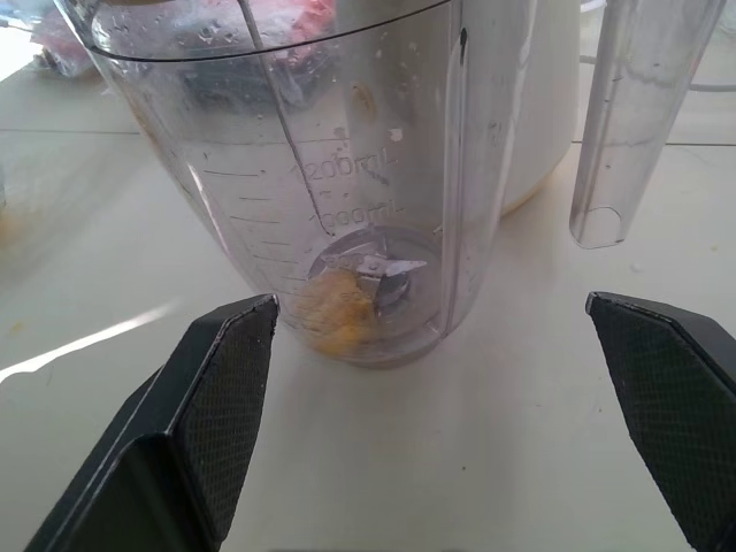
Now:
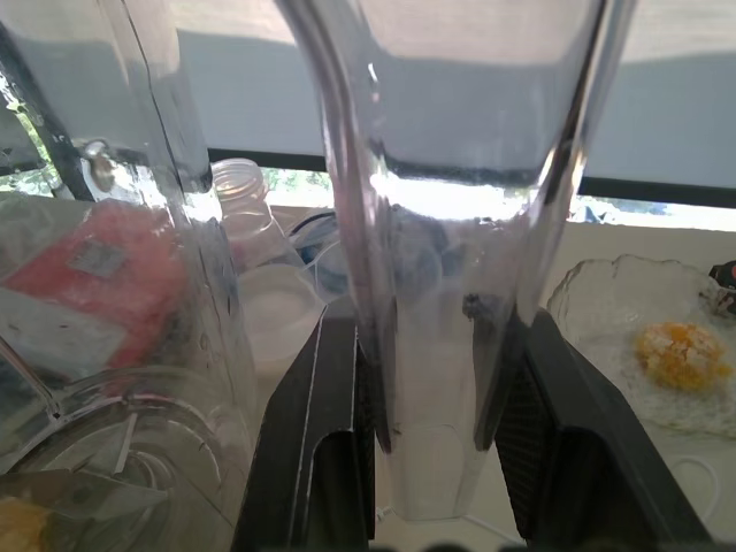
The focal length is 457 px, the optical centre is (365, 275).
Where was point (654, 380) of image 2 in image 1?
out of view
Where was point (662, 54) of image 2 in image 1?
out of view
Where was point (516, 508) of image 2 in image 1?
on the gripper
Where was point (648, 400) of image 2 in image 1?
out of view
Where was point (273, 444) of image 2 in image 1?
on the gripper
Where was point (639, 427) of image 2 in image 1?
on the gripper
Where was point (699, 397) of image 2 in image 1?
out of view
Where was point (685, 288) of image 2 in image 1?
out of view
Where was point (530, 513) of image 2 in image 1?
on the gripper
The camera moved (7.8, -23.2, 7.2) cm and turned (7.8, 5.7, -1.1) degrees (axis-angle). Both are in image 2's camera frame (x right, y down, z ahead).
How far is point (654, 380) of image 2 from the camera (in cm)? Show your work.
In image 1: out of view, so can't triangulate
Depth by eye ≈ 33.4 cm
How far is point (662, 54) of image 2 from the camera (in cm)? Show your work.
In image 1: out of view, so can't triangulate
Depth by eye ≈ 53.1 cm
